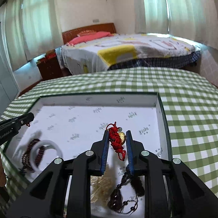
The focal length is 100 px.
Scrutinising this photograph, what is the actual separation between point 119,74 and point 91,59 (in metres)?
0.217

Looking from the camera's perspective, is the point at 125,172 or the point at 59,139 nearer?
the point at 125,172

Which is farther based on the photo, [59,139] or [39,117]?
[39,117]

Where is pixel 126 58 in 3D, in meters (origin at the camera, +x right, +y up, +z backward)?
(0.090, 0.267, -0.495)

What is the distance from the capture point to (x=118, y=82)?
28.4 cm

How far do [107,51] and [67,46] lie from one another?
1614mm

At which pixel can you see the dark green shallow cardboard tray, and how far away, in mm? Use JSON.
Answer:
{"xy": [163, 117], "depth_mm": 143}

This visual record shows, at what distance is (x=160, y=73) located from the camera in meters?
0.349

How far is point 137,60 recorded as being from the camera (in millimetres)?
521

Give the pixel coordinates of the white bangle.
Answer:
[45, 151]

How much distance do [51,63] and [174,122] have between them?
218.9 cm

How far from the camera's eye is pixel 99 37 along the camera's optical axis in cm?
167.7

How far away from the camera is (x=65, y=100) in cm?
25.2

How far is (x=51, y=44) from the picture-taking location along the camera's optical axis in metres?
1.672

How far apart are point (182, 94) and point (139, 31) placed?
79.02 inches

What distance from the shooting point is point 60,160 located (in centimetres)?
6.6

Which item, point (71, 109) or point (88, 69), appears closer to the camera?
point (71, 109)

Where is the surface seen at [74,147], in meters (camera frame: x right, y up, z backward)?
(-0.062, -0.067, -0.166)

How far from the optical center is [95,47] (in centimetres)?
56.5
